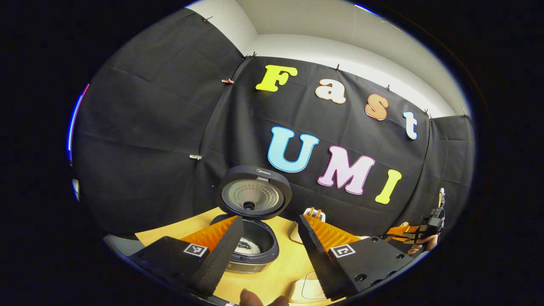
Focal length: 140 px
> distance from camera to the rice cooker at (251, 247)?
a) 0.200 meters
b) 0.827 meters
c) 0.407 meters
c
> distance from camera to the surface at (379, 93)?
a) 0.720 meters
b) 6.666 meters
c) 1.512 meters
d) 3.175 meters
a
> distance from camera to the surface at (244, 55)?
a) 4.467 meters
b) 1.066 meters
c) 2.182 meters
b
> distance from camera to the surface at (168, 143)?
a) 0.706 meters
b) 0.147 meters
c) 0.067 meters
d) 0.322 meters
a
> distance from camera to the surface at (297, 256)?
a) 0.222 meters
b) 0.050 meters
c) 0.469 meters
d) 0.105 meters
c
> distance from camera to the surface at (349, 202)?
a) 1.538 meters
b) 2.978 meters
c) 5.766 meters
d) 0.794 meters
d
